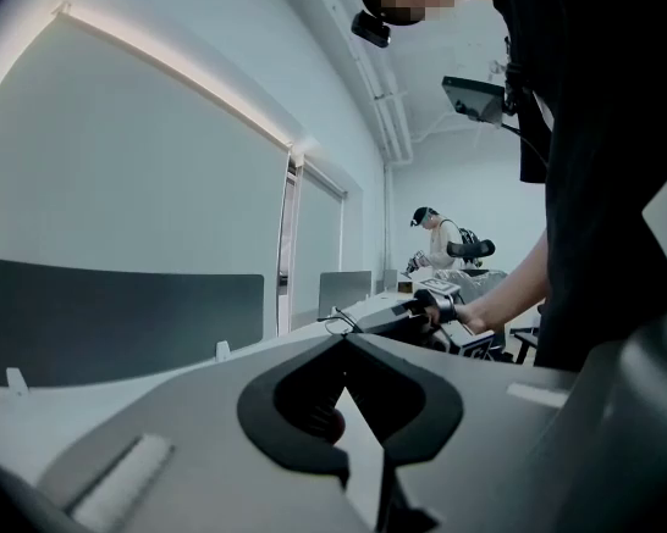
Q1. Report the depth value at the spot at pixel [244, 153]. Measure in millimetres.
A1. 706 millimetres

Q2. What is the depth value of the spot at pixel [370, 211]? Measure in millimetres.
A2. 1946 millimetres

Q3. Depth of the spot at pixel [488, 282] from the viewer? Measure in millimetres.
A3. 953 millimetres

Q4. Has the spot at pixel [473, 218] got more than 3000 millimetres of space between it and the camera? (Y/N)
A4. N

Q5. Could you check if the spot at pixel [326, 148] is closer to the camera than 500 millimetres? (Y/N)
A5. N

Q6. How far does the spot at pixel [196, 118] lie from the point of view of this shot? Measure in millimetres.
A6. 477 millimetres

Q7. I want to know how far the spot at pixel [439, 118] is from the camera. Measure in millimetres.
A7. 1867 millimetres

